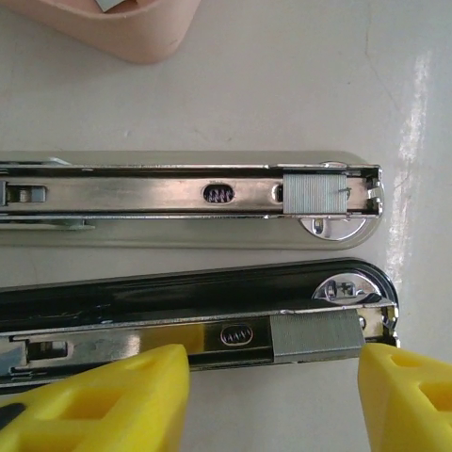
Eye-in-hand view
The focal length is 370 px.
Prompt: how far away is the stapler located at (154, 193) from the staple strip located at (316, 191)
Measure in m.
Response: 0.048

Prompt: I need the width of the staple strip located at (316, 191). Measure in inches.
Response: 0.5

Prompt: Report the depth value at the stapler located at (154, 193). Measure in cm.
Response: 10.8

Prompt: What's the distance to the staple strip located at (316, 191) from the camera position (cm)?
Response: 11.1

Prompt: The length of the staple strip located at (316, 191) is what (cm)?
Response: 2.0

